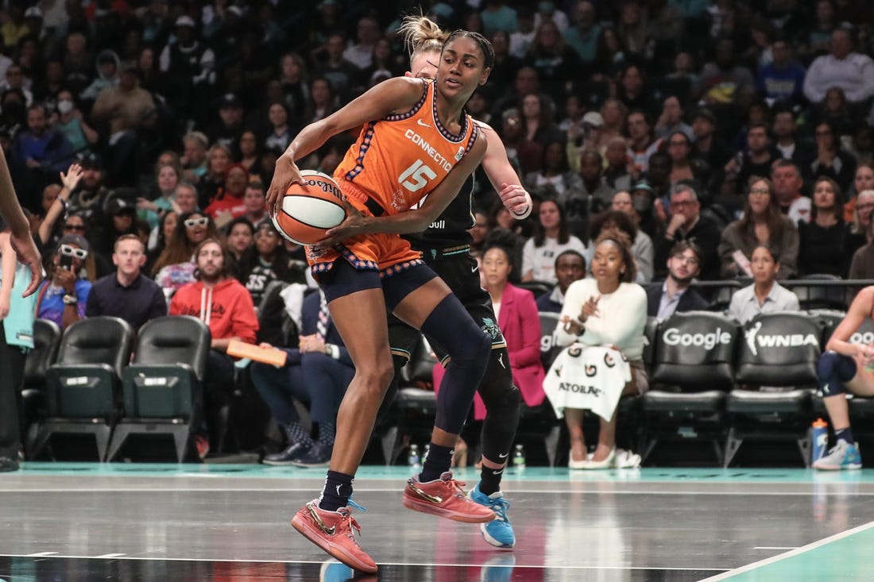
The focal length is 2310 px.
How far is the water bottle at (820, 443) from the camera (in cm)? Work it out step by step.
Endpoints: (817, 418), (820, 458)
Real span ≈ 27.0 cm
Span in pixels = √((820 − 817)² + (458 − 418)²) = 40 px
Depth = focal length × real span ÷ span in pixels = 2310 × 27.0 ÷ 40 = 1559.2 cm
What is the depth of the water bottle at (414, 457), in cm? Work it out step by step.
Endpoints: (414, 443), (414, 471)
Real span ≈ 20.3 cm
Span in pixels = 471 − 443 = 28 px
Depth = focal length × real span ÷ span in pixels = 2310 × 20.3 ÷ 28 = 1674.8 cm
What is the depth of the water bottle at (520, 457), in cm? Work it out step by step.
Endpoints: (518, 444), (519, 470)
Real span ≈ 18.4 cm
Span in pixels = √((519 − 518)² + (470 − 444)²) = 26 px
Depth = focal length × real span ÷ span in pixels = 2310 × 18.4 ÷ 26 = 1634.8 cm
